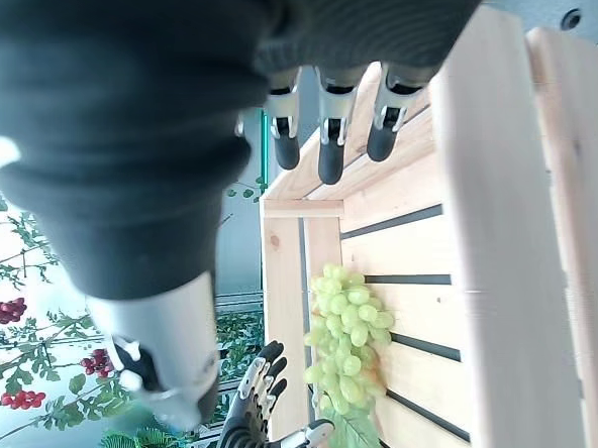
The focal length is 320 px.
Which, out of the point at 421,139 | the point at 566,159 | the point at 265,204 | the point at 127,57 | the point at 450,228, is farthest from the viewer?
the point at 265,204

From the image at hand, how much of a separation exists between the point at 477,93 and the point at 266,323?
1.163ft

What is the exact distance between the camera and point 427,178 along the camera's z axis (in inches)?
12.03

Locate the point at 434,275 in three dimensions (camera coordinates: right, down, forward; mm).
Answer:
(124, 48, 294)

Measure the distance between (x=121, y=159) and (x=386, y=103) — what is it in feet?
0.350

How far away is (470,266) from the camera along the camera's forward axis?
4.63 inches

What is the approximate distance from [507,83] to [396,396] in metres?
0.320

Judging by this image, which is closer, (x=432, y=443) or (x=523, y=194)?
(x=523, y=194)

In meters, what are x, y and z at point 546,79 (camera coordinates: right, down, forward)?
(0.116, -0.068, 0.155)

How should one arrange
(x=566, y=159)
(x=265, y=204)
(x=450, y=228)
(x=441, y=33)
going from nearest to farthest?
(x=441, y=33)
(x=450, y=228)
(x=566, y=159)
(x=265, y=204)

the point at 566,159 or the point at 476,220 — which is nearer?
the point at 476,220

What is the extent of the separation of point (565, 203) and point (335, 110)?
110 millimetres

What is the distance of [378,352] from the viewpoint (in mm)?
365

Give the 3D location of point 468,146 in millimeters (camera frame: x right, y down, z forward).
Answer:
(66, -30, 128)

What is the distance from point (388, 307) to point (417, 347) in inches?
2.06

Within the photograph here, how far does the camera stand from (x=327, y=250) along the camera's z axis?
45.7 cm

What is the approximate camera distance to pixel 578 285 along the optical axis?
140 millimetres

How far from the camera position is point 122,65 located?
4.2 cm

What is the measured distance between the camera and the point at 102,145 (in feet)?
0.150

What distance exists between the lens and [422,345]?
308 mm

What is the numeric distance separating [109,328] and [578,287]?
0.177 metres

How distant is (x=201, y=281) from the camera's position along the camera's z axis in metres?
0.066

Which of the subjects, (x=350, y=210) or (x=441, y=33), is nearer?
(x=441, y=33)
